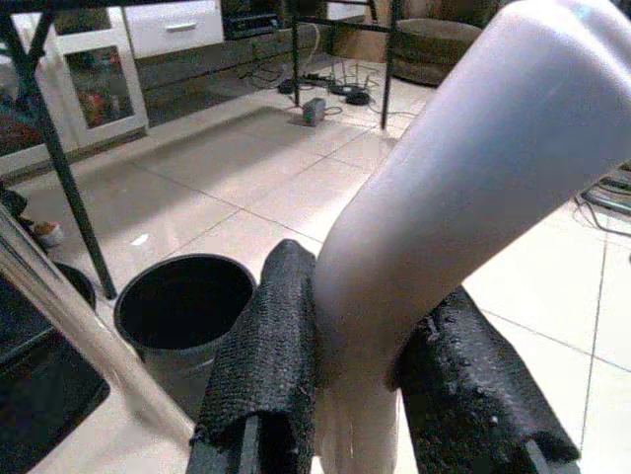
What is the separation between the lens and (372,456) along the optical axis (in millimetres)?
96

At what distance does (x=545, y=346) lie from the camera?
2.956 feet

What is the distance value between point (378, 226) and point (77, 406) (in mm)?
866

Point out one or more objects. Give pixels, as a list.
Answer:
- white dustpan handle (463, 189)

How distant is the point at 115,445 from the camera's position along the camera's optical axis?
2.348ft

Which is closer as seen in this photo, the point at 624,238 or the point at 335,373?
the point at 335,373

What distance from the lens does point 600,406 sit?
2.588ft

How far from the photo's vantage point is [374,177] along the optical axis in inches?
2.71

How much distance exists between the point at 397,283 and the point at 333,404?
32 mm

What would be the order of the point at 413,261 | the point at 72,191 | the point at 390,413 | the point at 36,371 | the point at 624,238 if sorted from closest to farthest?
the point at 413,261 < the point at 390,413 < the point at 36,371 < the point at 72,191 < the point at 624,238

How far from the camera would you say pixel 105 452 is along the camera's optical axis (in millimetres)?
706

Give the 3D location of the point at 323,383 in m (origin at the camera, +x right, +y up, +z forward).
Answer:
(0.001, -0.029, 0.076)

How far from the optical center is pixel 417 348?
0.07m

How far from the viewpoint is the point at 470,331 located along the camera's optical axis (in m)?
0.06

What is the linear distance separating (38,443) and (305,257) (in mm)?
843

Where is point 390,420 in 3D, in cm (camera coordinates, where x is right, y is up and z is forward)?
(1.7, -4.2, 9.0)

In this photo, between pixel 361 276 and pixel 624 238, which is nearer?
pixel 361 276

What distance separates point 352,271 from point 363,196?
0.54 inches
